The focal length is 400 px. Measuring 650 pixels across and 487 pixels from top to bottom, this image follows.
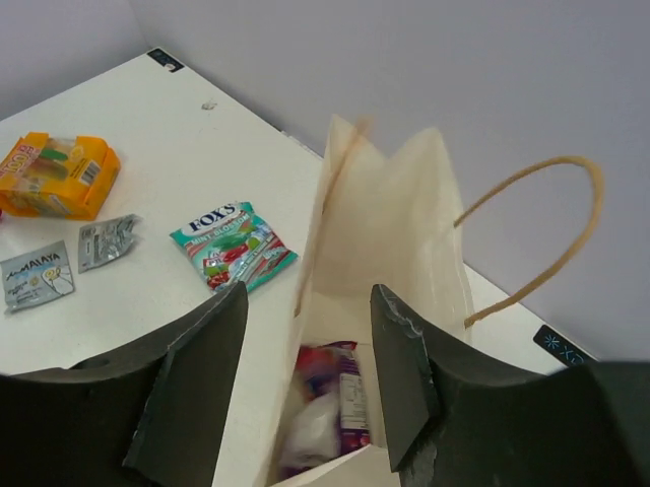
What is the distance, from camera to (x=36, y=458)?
0.155ft

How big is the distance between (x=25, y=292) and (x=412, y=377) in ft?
2.187

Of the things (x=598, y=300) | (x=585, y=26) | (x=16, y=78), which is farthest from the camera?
(x=16, y=78)

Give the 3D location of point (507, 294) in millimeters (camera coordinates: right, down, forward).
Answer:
(266, 66, 578)

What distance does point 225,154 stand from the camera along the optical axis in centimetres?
73.1

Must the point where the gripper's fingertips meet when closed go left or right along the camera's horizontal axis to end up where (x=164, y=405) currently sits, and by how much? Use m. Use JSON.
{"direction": "left", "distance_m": 0.024}

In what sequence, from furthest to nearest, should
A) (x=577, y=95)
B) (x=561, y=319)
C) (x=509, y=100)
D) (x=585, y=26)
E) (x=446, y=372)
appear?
(x=561, y=319) > (x=509, y=100) > (x=577, y=95) > (x=585, y=26) > (x=446, y=372)

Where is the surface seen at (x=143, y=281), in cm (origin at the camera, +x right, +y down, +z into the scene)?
(-26.9, 4.8, 58.7)

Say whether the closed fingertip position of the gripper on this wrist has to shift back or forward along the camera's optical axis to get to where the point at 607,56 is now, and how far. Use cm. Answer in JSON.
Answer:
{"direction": "forward", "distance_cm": 18.0}

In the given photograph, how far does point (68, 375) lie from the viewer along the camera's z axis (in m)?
0.063

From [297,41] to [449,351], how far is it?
2.010 ft

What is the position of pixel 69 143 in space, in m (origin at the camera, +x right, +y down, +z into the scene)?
(-0.430, -0.178, 0.661)

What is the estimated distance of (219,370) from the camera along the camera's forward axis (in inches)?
4.43

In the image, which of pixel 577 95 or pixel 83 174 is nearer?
pixel 577 95

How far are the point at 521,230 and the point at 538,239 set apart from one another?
0.023 metres

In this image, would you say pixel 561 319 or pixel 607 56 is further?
pixel 561 319

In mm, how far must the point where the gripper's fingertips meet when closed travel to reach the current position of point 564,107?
362

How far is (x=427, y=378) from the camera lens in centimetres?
7.3

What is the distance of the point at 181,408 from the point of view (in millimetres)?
84

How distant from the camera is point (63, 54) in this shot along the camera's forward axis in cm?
83.9

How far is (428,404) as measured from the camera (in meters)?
0.071

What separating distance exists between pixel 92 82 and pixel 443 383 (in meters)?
1.023

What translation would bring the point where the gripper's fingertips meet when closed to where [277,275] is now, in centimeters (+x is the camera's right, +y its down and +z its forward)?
(-6.4, 2.2, 44.2)

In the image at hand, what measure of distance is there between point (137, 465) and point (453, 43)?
466 millimetres

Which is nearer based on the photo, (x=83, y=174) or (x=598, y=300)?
(x=598, y=300)

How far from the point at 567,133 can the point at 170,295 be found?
1.744 feet

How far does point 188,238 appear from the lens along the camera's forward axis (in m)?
0.590
